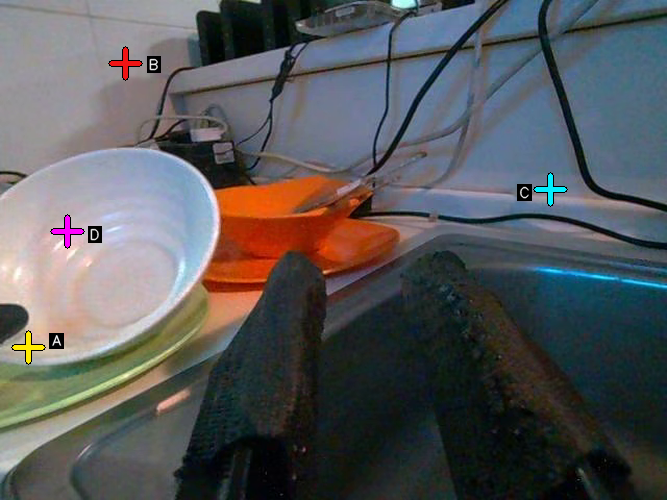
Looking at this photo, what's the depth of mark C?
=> Close to 44.0 cm.
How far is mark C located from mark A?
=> Close to 47.3 cm.
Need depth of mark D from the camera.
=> Depth: 30.8 cm.
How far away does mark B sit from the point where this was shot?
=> The depth is 77.2 cm.
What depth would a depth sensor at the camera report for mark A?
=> 24.9 cm, roughly.
